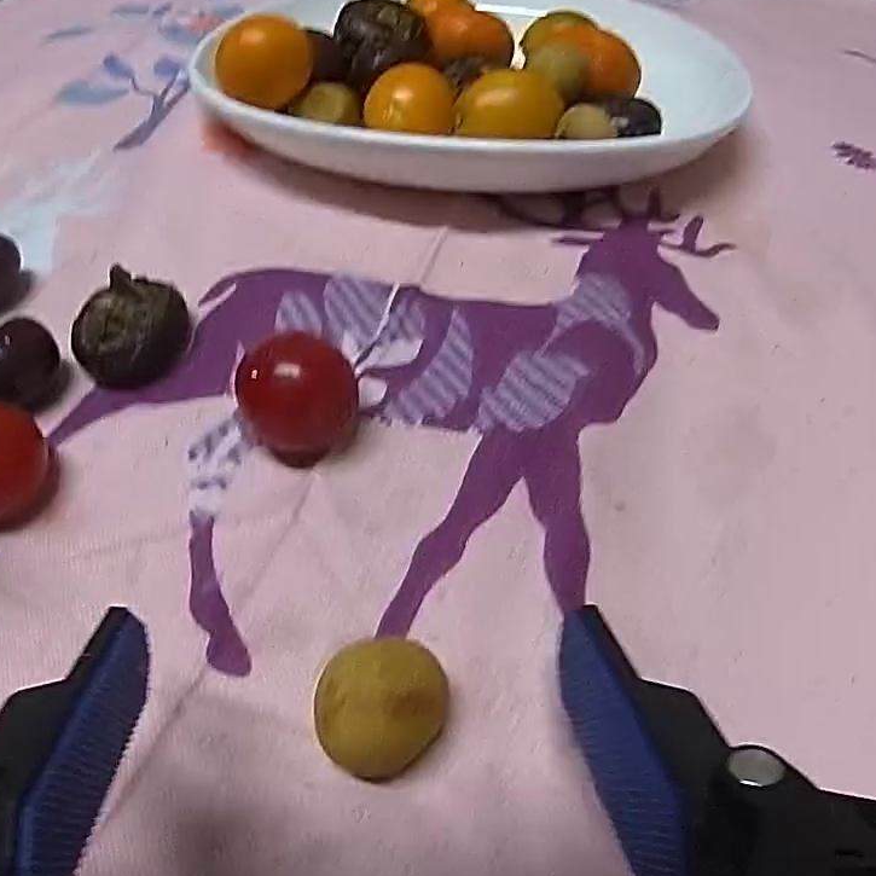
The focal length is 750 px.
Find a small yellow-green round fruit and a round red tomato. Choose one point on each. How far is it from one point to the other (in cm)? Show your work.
Small yellow-green round fruit: at (382, 698), depth ≈ 12.2 cm
Round red tomato: at (294, 387), depth ≈ 17.4 cm
Gap in the image plane ≈ 5.9 cm
Depth gap = 17.4 - 12.2 = 5.2 cm
Straight-line distance = √(gap in the image plane² + depth gap²) = √(5.9² + 5.2²) = 7.9 cm
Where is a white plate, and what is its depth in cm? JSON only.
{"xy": [697, 81], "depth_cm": 29.6}
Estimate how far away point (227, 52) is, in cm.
25.2
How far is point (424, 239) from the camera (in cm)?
24.6
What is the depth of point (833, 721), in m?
0.123
